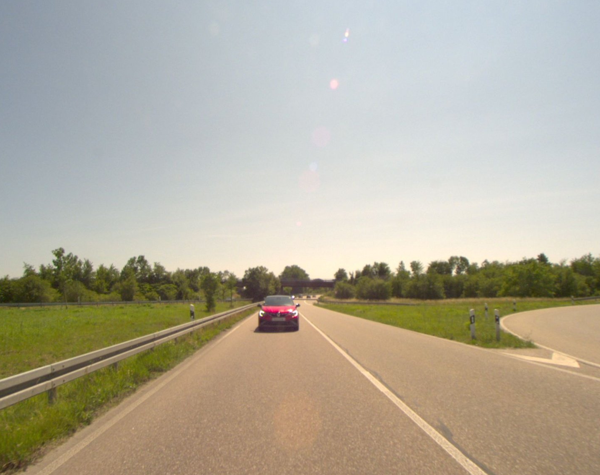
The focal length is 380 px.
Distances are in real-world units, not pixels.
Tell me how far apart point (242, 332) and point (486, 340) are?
9855mm

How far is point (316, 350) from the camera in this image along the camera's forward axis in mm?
11142

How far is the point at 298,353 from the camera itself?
10617 mm

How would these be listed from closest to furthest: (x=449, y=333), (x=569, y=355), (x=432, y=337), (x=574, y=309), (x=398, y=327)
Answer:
(x=569, y=355) < (x=432, y=337) < (x=449, y=333) < (x=398, y=327) < (x=574, y=309)

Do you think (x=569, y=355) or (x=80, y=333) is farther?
(x=80, y=333)

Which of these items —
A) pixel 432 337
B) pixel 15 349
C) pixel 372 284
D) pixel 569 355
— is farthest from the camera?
pixel 372 284

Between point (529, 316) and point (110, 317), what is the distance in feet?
89.2

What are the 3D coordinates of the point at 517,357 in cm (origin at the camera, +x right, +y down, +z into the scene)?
(547, 307, 958)

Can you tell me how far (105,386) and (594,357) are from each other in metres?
11.4

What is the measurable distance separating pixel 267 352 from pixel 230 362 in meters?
1.77

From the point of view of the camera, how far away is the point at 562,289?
252 ft

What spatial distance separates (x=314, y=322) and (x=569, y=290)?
2892 inches

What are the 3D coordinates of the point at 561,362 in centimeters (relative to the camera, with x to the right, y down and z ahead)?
(609, 294, 890)

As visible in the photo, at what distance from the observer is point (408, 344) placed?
1211 centimetres

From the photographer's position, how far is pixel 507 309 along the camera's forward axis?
33698mm

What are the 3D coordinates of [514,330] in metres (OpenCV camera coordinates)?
(9.48, 4.17, 17.01)

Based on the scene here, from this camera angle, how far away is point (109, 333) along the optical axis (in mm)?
15468

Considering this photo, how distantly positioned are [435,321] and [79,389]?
1943 centimetres

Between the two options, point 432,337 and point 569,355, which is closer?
point 569,355

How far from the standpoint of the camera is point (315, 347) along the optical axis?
1165cm

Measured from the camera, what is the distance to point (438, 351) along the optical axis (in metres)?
10.7

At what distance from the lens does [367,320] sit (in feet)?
77.9

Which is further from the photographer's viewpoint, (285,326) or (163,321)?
(163,321)
